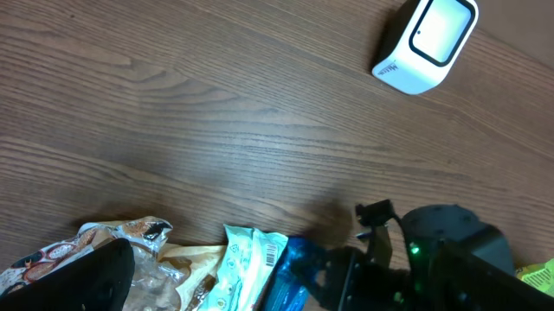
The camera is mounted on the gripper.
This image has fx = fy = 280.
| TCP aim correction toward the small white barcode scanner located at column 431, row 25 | right: 20.1 centimeters; up: 6.6 centimeters |
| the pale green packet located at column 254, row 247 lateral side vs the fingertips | left |
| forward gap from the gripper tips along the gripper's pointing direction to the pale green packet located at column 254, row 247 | 17.2 centimeters |
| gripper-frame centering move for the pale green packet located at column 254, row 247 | left: 2.6 centimeters; down: 16.3 centimeters |
